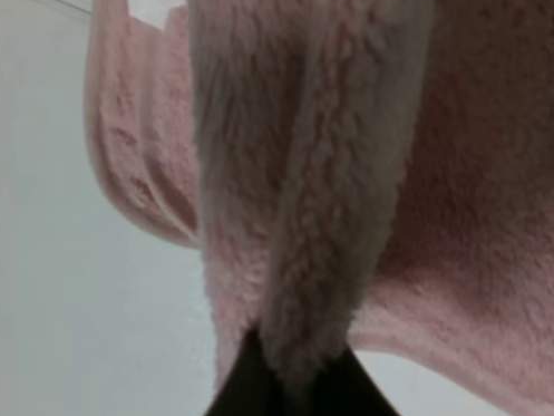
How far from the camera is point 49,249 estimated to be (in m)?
0.224

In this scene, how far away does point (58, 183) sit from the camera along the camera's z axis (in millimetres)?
211

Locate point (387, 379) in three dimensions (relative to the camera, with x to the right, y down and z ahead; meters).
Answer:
(0.033, 0.051, 0.202)

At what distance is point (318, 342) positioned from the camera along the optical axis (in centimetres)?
9.6

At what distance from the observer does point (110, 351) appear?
0.234m

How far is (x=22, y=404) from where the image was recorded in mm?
260

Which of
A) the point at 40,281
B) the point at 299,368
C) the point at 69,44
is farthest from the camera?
the point at 40,281

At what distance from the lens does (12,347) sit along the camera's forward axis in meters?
0.249

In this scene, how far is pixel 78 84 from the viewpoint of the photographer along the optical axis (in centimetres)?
19.4

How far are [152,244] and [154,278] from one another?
0.012m

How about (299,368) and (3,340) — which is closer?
(299,368)

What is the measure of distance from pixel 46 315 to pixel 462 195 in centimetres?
14.9

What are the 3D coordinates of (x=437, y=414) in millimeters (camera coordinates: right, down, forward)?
(47, 60, 201)

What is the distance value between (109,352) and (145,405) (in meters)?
0.023

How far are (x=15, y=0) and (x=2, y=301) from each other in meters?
0.107

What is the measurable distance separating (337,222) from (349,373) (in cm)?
2.3

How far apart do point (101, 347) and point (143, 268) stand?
1.56 inches

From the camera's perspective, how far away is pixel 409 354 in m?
0.188

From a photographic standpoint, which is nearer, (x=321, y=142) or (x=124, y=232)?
(x=321, y=142)

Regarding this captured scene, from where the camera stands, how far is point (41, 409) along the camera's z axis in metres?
0.258

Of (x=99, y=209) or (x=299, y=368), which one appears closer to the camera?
(x=299, y=368)

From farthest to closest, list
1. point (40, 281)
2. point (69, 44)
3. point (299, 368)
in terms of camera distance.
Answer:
point (40, 281) → point (69, 44) → point (299, 368)

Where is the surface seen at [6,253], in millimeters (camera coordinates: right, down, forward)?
(-92, 16, 231)
